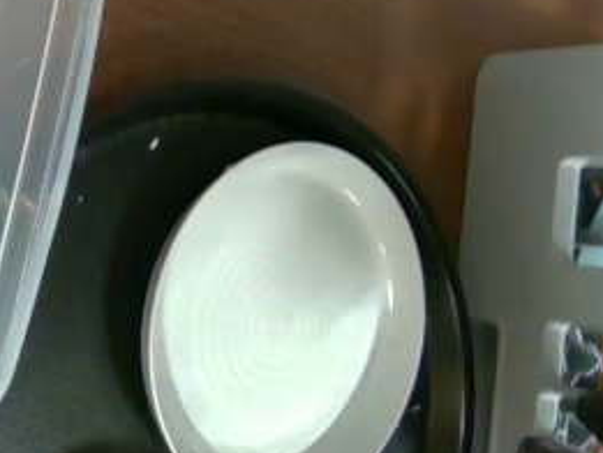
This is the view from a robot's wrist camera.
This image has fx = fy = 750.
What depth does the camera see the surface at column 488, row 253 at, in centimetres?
50.5cm
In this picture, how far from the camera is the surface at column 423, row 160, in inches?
19.3in
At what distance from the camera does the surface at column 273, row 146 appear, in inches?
15.4in
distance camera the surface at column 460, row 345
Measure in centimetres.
48.0cm
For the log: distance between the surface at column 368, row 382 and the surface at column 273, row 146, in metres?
0.150m
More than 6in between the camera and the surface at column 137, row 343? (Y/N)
Y
